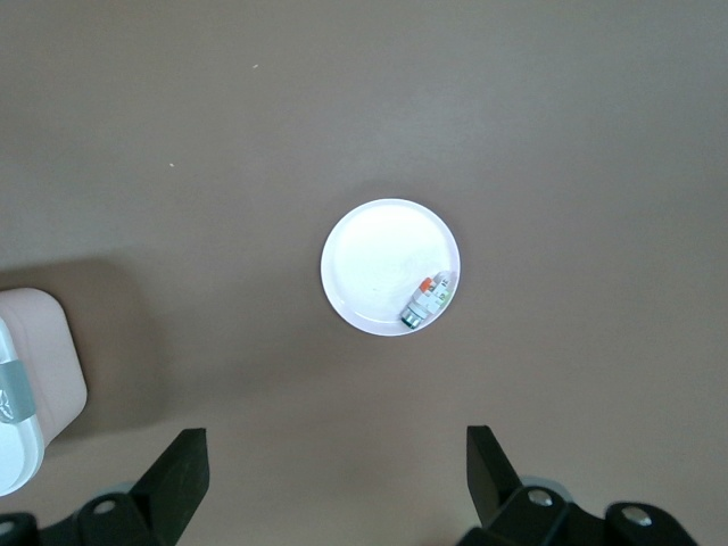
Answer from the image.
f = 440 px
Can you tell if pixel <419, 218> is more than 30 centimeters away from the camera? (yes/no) yes
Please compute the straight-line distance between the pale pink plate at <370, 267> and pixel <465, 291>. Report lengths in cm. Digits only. 13.6
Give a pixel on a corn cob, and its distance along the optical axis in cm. not in view
